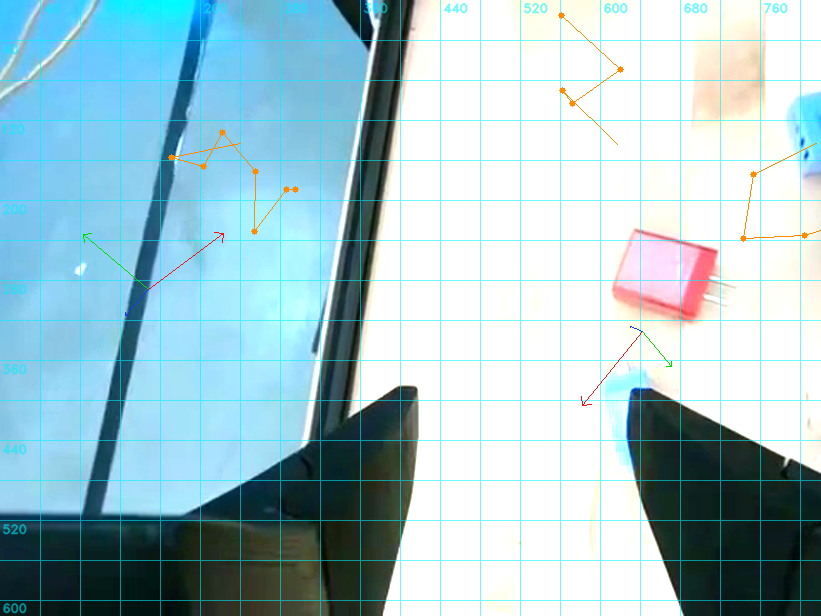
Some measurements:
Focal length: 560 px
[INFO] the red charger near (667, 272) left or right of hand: Right
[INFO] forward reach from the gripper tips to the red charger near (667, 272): 25 centimeters
